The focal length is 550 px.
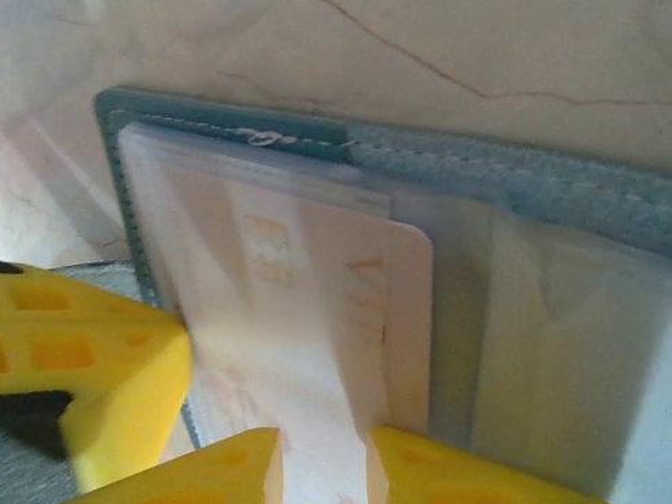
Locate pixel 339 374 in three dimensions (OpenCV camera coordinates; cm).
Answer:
(0.1, 2.0, 9.1)

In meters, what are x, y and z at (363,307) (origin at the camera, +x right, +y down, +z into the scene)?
(0.004, 0.008, 0.080)

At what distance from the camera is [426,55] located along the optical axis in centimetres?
6.6

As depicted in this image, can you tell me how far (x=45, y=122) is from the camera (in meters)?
0.125

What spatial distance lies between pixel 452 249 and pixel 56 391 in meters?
0.061

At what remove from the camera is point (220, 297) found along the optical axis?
0.100 metres

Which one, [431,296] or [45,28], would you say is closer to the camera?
[431,296]

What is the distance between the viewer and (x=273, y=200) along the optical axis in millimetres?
82

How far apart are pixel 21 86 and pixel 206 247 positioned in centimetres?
6.8

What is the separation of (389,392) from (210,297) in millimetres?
38

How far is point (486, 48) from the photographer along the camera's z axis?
62mm

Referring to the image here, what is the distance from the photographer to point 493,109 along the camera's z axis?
0.213ft

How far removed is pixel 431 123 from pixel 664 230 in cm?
2.9

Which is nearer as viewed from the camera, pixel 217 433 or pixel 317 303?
pixel 317 303

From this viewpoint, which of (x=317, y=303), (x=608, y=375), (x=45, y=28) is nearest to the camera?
(x=608, y=375)

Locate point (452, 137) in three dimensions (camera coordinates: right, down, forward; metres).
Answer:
(0.014, -0.014, 0.069)

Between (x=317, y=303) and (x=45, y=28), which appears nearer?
(x=317, y=303)

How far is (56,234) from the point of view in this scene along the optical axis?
0.493 ft

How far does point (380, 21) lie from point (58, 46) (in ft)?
0.247

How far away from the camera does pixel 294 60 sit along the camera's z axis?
7.8cm

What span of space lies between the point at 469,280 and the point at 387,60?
0.030 meters

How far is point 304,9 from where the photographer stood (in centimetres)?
7.3

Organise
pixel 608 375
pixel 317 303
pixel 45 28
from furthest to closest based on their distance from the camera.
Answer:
pixel 45 28
pixel 317 303
pixel 608 375
